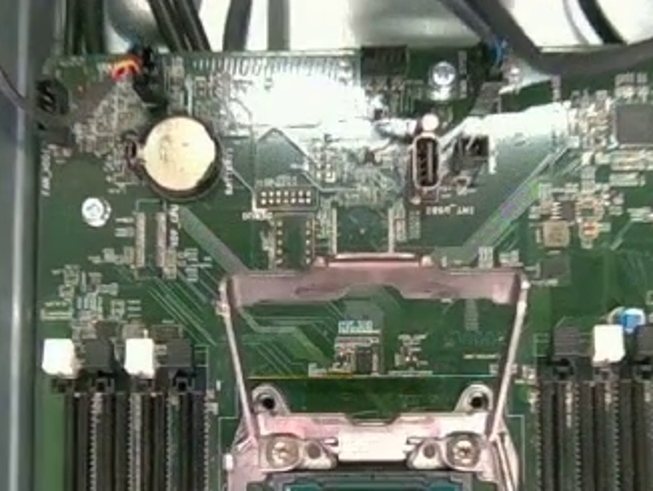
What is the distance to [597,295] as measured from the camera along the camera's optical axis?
0.688 feet

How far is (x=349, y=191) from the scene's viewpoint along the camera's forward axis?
217 mm

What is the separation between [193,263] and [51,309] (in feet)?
0.133

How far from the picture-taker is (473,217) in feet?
0.704

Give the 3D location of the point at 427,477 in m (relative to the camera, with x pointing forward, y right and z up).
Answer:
(0.199, 0.026, -0.059)

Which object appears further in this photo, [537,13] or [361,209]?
[537,13]

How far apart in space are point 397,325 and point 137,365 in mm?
68

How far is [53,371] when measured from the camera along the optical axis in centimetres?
19.5

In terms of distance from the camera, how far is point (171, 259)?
216mm

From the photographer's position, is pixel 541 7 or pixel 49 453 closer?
pixel 49 453

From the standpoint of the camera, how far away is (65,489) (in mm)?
203

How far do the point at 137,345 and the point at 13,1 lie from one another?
0.324 feet

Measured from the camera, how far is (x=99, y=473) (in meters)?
0.205

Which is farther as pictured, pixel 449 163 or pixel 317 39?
pixel 317 39

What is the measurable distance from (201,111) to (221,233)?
0.113ft

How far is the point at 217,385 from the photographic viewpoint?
21.0 centimetres

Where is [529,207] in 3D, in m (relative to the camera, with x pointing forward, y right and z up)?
(0.214, 0.054, 0.010)

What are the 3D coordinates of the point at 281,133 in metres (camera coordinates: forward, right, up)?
(0.220, -0.012, 0.030)

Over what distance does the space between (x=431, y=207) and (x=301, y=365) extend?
5.5cm

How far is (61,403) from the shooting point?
0.686 feet

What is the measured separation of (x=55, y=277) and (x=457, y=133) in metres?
0.116
